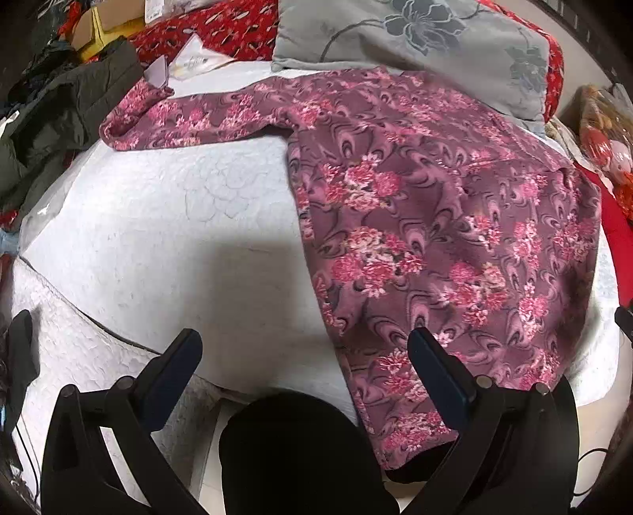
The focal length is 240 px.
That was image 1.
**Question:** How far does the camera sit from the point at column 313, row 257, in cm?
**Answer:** 17.4 centimeters

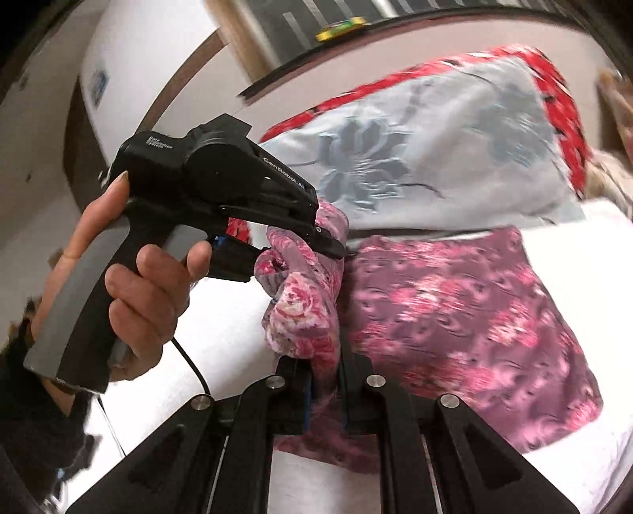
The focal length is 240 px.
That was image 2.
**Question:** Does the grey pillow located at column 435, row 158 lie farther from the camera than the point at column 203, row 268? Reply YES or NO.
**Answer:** YES

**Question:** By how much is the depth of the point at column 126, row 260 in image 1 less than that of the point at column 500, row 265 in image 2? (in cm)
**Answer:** 3.6 centimeters

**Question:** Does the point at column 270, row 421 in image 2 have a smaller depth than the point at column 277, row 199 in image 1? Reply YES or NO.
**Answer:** YES

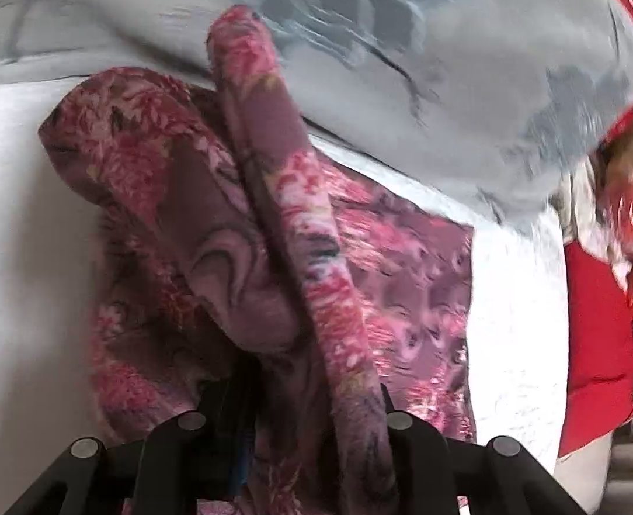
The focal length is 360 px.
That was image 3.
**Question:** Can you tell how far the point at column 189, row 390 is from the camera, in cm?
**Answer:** 12.1 centimeters

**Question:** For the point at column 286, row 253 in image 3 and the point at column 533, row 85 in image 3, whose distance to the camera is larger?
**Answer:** The point at column 533, row 85 in image 3

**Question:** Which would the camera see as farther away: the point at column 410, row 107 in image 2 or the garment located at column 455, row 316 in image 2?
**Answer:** The point at column 410, row 107 in image 2

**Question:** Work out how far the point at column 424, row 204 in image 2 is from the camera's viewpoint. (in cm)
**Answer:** 32.3 centimeters

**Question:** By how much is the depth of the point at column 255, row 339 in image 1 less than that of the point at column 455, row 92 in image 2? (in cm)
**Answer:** 7.1 centimeters

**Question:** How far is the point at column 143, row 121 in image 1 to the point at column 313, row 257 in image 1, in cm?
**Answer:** 31.4 centimeters

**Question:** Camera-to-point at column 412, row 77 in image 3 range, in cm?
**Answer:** 20.8 centimeters

